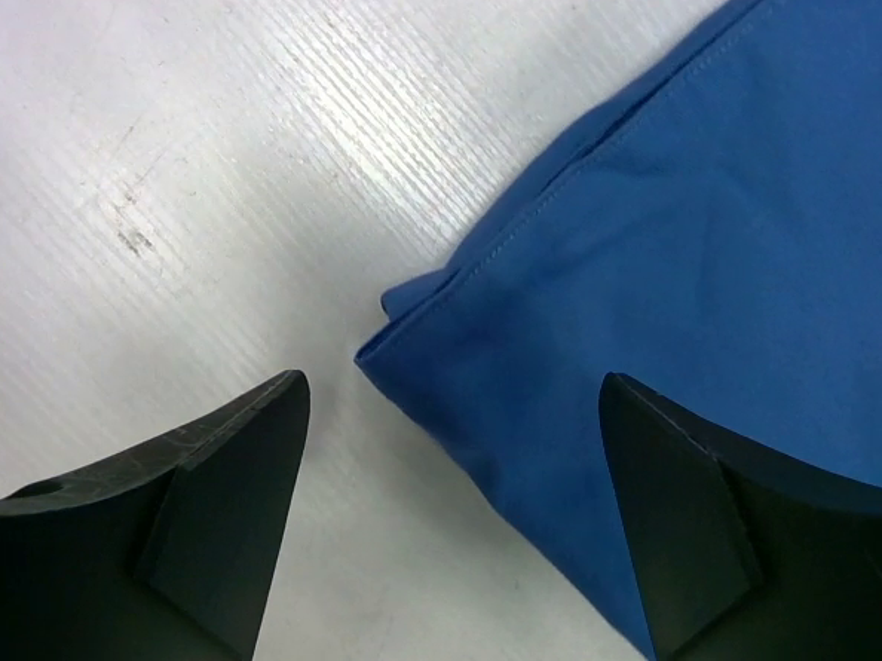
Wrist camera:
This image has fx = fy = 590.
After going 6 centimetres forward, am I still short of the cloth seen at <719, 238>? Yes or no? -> No.
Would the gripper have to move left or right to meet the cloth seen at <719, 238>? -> Right.
